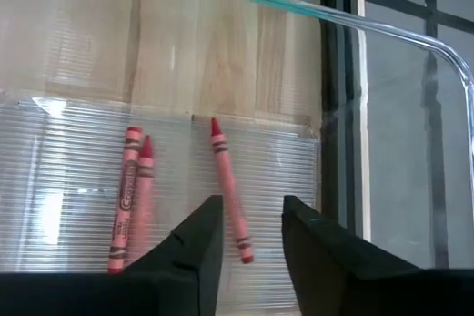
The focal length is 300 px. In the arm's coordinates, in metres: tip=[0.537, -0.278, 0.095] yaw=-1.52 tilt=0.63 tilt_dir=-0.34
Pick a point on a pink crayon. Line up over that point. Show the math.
Pink crayon: pixel (233, 203)
Spot straight below the gripper: (210, 218)
Offset right in the image ≈ 0.014 m
Offset up in the image ≈ 0.009 m
Image right, in the arm's axes = (cos(yaw), sin(yaw)) = (cos(-1.52), sin(-1.52)) = (0.051, -0.999)
Image up, in the arm's axes = (-sin(yaw), cos(yaw)) = (0.999, 0.051)
Move = offset right · image right + offset up · image up = 0.014 · (0.051, -0.999) + 0.009 · (0.999, 0.051) = (0.010, -0.014) m
Goal = tip + move = (0.537, -0.278) + (0.010, -0.014) = (0.547, -0.292) m
Length of the move = √(0.010² + (-0.014)²) = 0.017 m
Already lined up (within 0.02 m)? 0.017 < 0.02, so yes
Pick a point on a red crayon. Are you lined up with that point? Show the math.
Red crayon: pixel (117, 253)
Spot straight below the gripper: (210, 218)
Offset right in the image ≈ -0.055 m
Offset up in the image ≈ -0.020 m
Image right, in the arm's axes = (cos(yaw), sin(yaw)) = (cos(-1.52), sin(-1.52)) = (0.051, -0.999)
Image up, in the arm's axes = (-sin(yaw), cos(yaw)) = (0.999, 0.051)
Move = offset right · image right + offset up · image up = -0.055 · (0.051, -0.999) + (-0.020) · (0.999, 0.051) = (-0.023, 0.054) m
Goal = tip + move = (0.537, -0.278) + (-0.023, 0.054) = (0.514, -0.224) m
Length of the move = √((-0.023)² + 0.054²) = 0.059 m
Lined up (within 0.02 m)? 0.059 ≥ 0.02, so no
